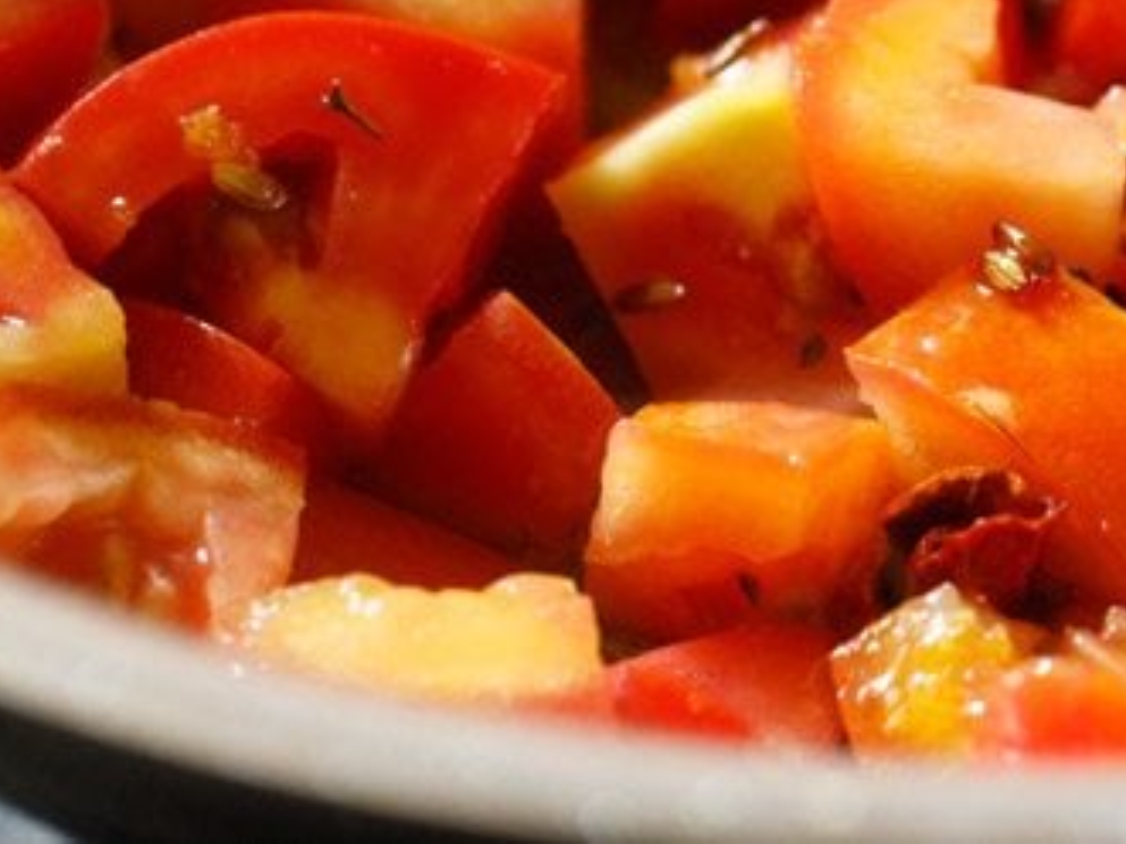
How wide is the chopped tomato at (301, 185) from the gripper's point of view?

0.028 m

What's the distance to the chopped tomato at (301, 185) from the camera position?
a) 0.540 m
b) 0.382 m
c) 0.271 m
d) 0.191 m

c)

